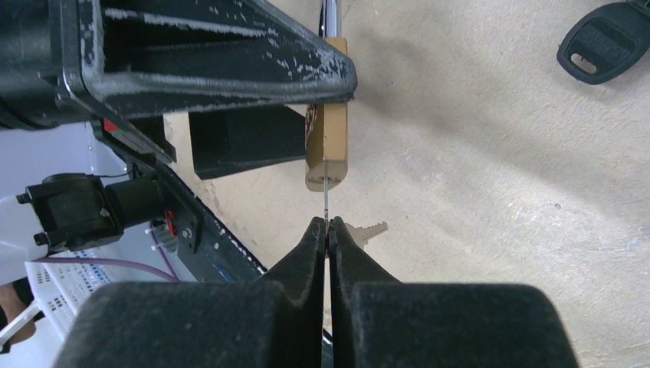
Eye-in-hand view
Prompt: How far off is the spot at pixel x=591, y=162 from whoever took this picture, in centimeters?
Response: 15.7cm

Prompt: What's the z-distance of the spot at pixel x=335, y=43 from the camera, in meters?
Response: 0.128m

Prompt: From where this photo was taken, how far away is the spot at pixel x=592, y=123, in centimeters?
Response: 15.3cm

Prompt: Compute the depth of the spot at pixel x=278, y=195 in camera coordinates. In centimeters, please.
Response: 31.7cm

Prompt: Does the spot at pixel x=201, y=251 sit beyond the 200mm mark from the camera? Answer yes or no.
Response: Yes

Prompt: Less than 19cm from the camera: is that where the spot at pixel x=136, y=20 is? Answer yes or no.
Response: Yes

